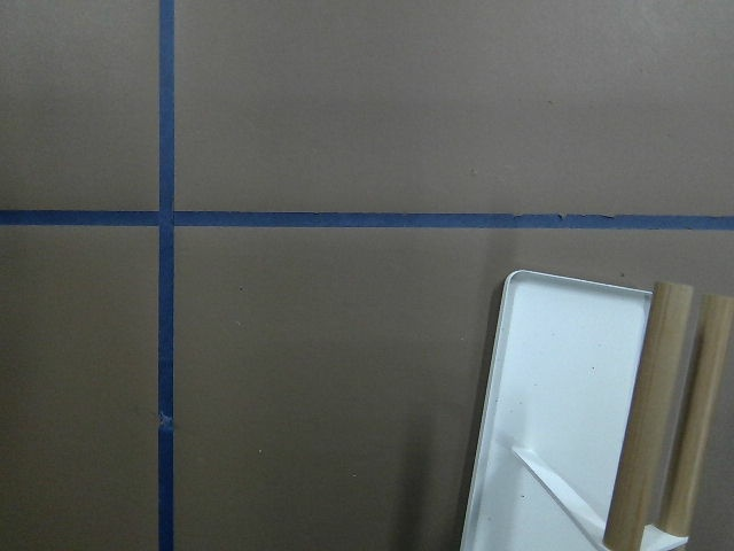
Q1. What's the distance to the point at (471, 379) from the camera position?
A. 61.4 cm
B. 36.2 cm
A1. B. 36.2 cm

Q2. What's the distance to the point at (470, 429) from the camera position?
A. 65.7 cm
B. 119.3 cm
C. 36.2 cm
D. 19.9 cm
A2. C. 36.2 cm

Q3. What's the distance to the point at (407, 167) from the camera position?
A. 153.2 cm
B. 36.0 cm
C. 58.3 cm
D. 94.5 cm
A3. B. 36.0 cm

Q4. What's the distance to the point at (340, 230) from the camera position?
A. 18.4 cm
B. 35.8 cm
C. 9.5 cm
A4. B. 35.8 cm

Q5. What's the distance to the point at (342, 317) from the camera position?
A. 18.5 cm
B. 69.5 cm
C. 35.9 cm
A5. C. 35.9 cm

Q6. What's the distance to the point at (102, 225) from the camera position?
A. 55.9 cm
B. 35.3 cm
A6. B. 35.3 cm

